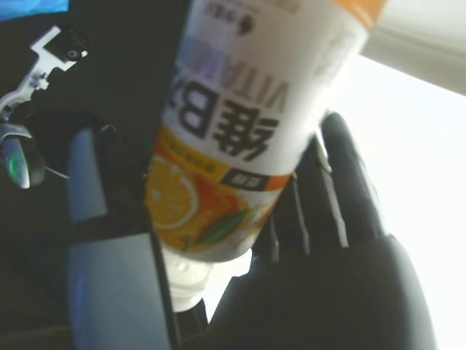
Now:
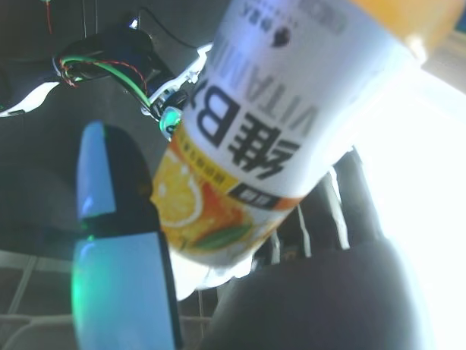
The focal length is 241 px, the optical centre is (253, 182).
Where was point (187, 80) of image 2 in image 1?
[35, 88]
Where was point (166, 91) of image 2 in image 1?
[6, 109]
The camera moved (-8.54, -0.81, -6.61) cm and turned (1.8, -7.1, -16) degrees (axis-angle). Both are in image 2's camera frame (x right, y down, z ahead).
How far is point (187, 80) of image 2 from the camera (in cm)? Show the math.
In image 1: (35, 88)
Lens distortion: too large to triangulate
Depth by eye ≈ 37.9 cm
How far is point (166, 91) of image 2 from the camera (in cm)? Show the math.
In image 1: (6, 109)
Lens distortion: too large to triangulate
Depth by eye ≈ 36.3 cm
